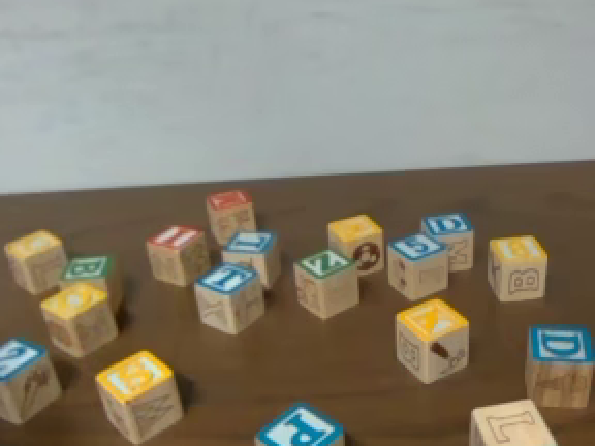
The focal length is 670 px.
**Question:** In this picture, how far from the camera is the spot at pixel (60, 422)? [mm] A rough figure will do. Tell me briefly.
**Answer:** About 367 mm from the camera.

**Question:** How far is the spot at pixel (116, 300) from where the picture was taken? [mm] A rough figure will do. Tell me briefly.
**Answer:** The camera is 460 mm from the spot at pixel (116, 300).

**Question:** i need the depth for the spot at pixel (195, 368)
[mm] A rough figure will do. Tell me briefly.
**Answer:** Approximately 396 mm.

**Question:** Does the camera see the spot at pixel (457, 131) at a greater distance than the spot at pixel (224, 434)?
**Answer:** Yes

